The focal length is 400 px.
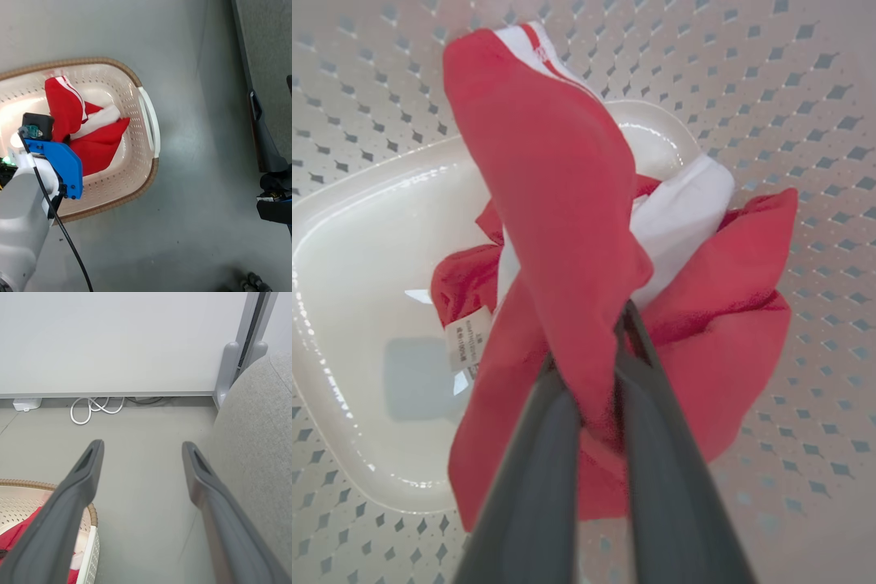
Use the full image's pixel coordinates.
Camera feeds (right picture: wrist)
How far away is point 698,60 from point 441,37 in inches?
4.25

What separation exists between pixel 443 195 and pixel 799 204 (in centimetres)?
18.2

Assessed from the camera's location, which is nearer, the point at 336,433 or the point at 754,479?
the point at 754,479

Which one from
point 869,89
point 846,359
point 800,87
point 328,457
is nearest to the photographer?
point 869,89

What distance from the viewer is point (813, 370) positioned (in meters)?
0.19

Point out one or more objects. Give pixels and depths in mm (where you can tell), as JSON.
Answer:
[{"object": "small white care tag", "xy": [469, 331]}, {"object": "basket", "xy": [824, 162], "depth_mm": 159}, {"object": "clothing", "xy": [555, 177]}]

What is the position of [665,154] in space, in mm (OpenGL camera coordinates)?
(47, 80, -224)

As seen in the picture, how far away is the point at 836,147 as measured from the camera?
0.494ft

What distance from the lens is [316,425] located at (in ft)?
0.68

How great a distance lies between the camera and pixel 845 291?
0.17 metres

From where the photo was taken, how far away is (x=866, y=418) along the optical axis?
156 millimetres

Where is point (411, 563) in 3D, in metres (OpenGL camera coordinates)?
(-0.082, -0.130, -0.194)

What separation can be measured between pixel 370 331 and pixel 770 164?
22.4cm

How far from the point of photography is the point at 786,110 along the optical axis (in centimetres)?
16.0

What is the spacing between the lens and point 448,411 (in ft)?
0.76

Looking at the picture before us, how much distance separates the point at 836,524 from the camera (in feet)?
0.45

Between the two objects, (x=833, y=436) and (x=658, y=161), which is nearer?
(x=833, y=436)
